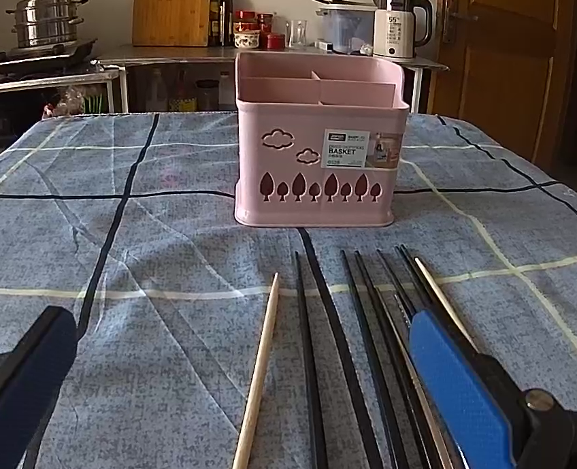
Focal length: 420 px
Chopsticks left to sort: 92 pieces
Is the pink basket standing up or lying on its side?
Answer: Standing upright
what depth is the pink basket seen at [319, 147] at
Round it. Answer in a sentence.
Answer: It's 34 centimeters away.
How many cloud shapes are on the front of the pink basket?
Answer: There are two cloud shapes on the front of the basket.
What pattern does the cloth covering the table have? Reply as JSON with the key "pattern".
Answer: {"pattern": "checked with dark and pale lines"}
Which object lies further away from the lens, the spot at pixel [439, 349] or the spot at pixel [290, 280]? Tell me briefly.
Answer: The spot at pixel [290, 280].
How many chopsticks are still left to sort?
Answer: 92 pieces
